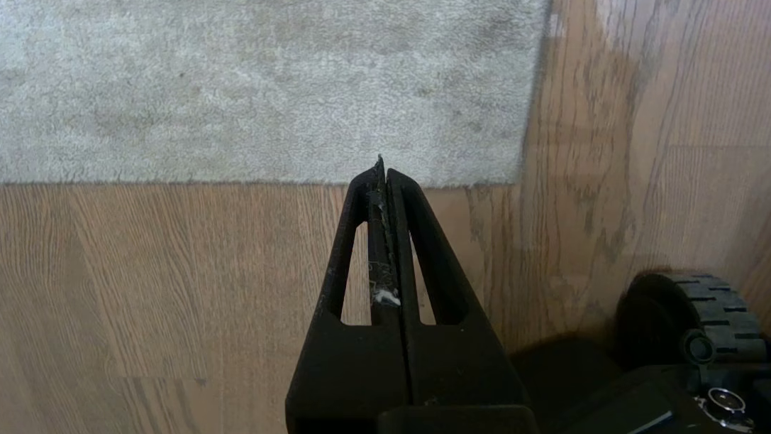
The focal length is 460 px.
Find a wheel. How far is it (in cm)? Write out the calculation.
Position in the image: (672, 302)
Opposite edges: (615, 321), (754, 315)
Span in the image = √((754 − 615)² + (321 − 315)²) = 139 px
Actual span ≈ 13.8 cm
Depth = focal length × actual span / span in the image = 460 × 13.8 / 139 = 45.7 cm
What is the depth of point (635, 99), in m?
0.45
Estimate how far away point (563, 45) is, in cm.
43.1
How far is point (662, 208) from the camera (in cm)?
49.7
